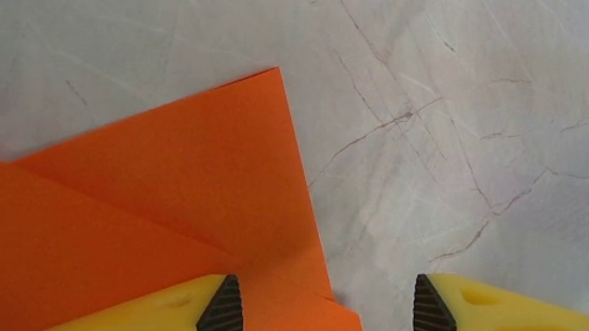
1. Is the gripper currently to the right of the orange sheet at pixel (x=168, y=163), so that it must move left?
Yes
